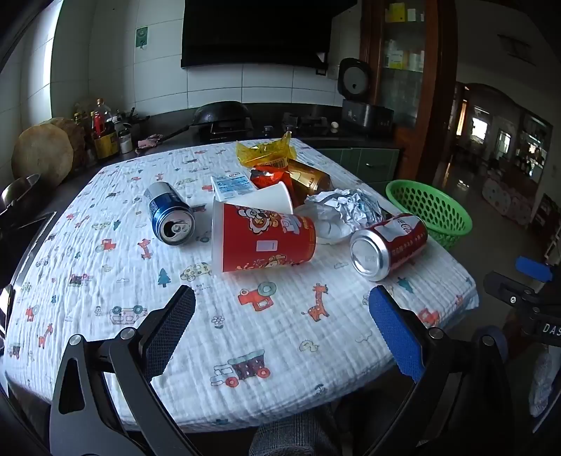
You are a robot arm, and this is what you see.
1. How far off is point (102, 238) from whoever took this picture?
284 mm
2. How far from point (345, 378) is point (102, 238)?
414 mm
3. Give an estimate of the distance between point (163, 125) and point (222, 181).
1015 mm
